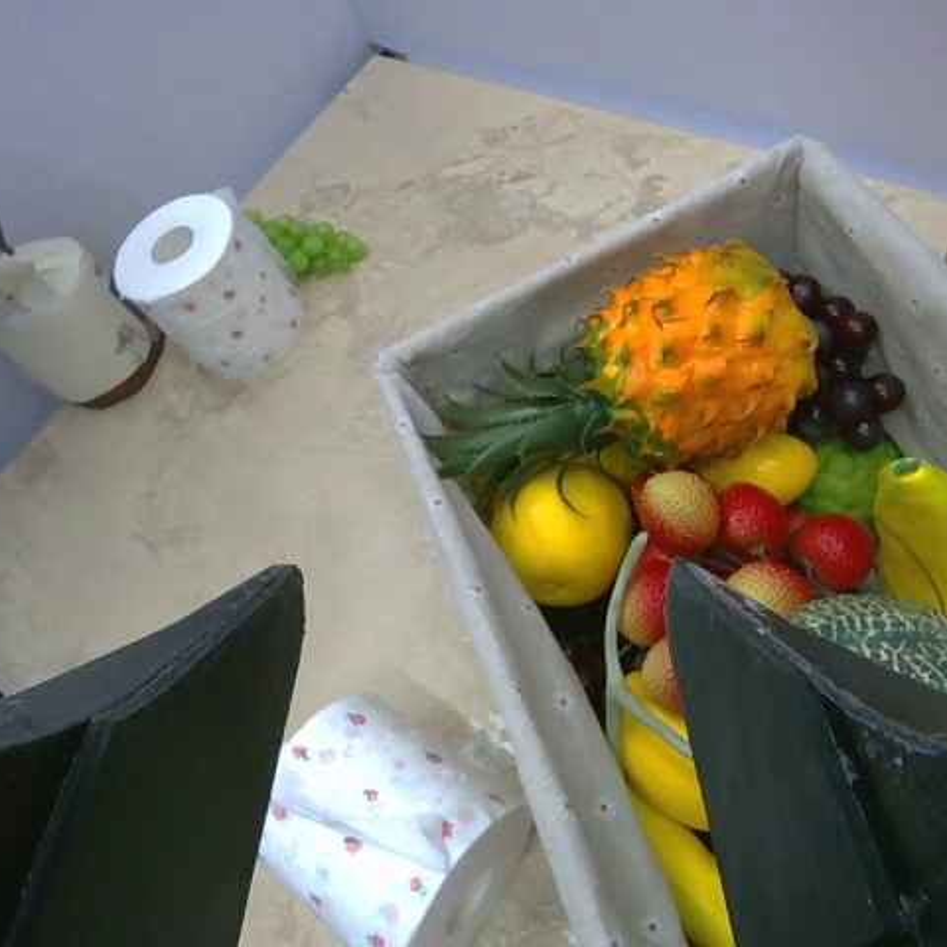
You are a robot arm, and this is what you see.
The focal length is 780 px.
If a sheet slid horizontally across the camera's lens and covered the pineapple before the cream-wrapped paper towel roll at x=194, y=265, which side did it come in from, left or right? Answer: right
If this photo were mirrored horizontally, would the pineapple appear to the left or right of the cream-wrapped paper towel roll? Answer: left
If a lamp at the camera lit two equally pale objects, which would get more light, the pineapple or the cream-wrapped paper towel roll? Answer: the pineapple
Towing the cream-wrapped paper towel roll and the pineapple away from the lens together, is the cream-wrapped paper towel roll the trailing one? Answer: no
